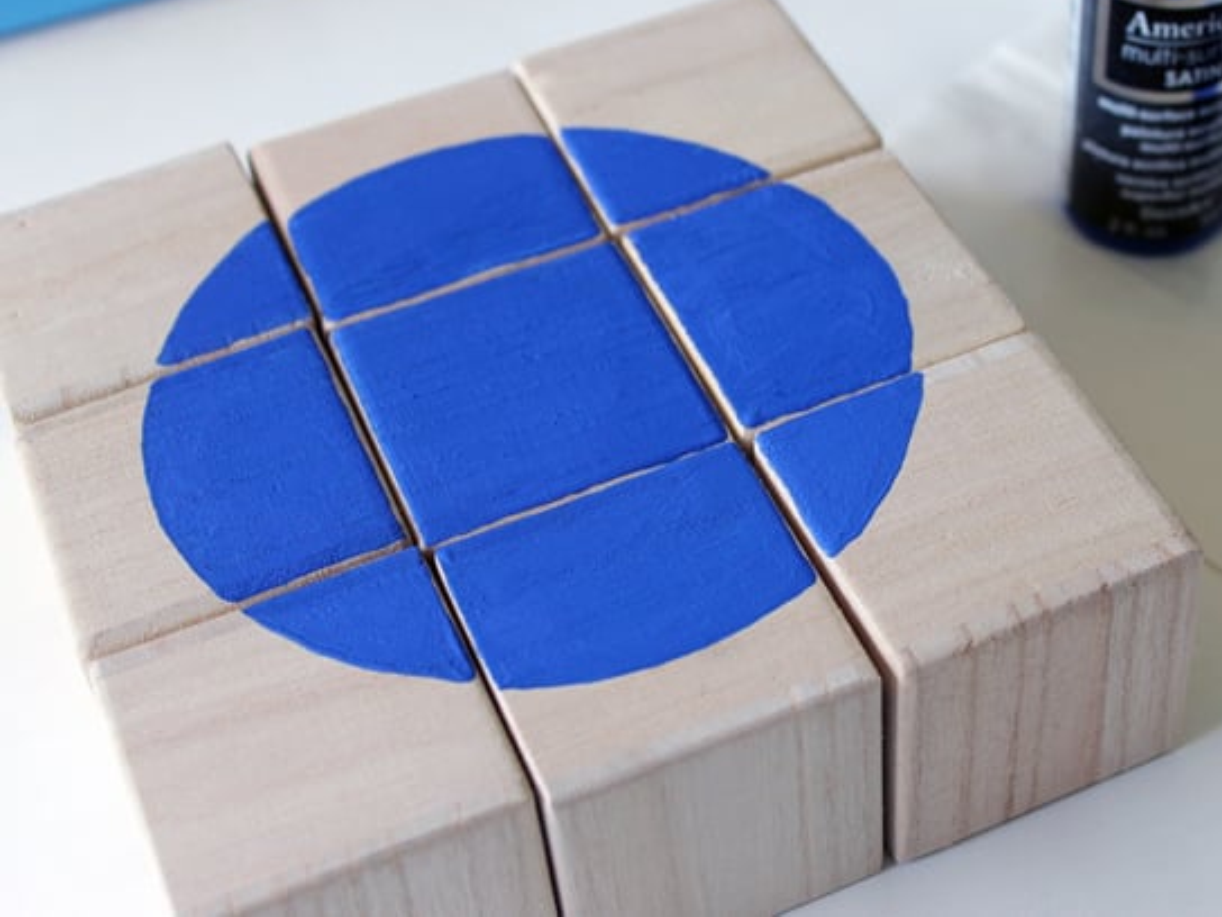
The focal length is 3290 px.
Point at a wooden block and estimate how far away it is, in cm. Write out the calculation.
Position in the image: (996, 583)
Edge pixels: (924, 376), (1068, 790)
Size in the image = √((1068 − 924)² + (790 − 376)²) = 438 px
Physical size ≈ 6.4 cm
Depth = focal length × physical size ÷ size in the image = 3290 × 6.4 ÷ 438 = 48.1 cm
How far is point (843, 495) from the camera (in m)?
0.481
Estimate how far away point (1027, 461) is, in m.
0.486
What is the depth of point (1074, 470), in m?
0.485
